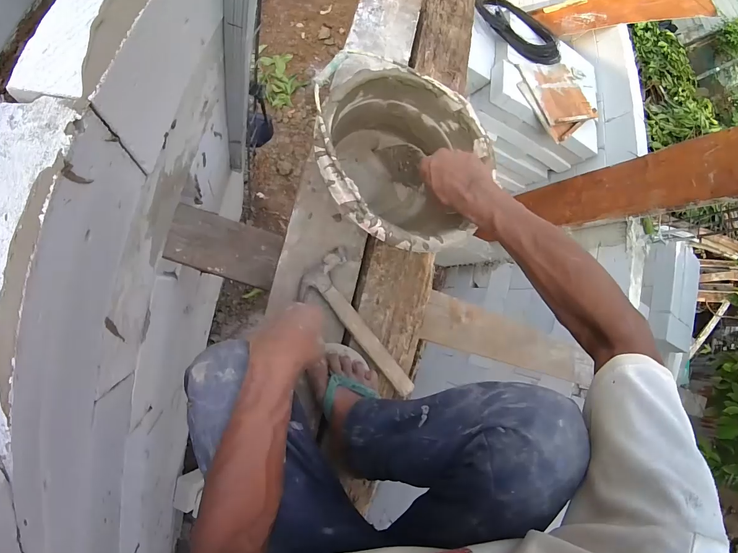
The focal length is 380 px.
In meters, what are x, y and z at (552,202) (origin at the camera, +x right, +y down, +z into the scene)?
(0.932, -0.372, 1.740)

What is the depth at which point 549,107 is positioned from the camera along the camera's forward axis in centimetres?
135.4

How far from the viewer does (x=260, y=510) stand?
1.021 ft

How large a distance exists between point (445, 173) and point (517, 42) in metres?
1.319

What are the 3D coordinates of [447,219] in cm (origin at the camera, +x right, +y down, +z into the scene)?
(13.0, -9.4, 61.2)

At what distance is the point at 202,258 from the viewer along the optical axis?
2.217ft

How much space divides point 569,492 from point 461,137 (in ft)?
1.776

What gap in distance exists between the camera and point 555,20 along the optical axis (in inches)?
66.74

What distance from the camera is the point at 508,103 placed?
1341 millimetres

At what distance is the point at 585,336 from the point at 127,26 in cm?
47.1

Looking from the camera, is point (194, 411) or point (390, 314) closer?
point (194, 411)

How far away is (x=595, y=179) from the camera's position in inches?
59.65

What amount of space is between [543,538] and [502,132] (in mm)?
1715

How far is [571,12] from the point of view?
163.9 cm

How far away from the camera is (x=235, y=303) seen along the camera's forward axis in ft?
7.320

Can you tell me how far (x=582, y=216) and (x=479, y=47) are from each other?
88.5 centimetres

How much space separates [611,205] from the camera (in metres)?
1.351

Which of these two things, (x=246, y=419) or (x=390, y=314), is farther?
(x=390, y=314)

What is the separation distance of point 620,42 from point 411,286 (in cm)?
188.3

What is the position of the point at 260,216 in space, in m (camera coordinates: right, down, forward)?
(-0.680, -0.383, 2.332)
